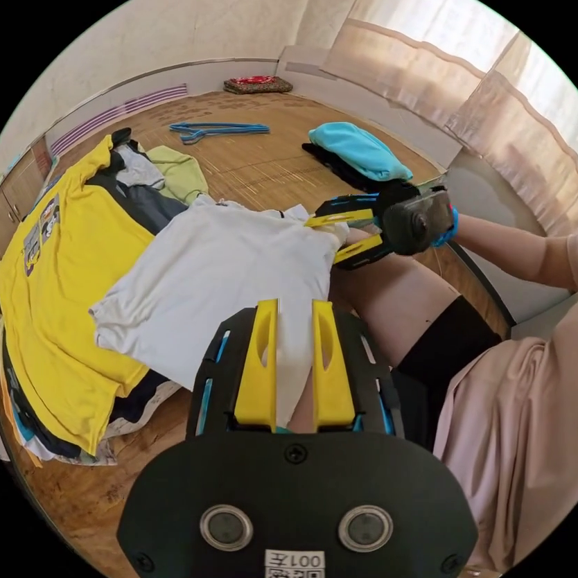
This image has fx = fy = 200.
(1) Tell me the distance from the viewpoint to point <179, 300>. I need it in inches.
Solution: About 8.9 inches from the camera.
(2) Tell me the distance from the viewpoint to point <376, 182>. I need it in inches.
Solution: About 18.9 inches from the camera.
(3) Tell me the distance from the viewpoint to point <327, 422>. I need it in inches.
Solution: About 2.3 inches from the camera.
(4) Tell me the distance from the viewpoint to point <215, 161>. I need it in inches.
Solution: About 18.7 inches from the camera.
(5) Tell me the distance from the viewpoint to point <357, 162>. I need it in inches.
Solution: About 17.6 inches from the camera.
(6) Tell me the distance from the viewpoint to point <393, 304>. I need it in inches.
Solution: About 11.7 inches from the camera.
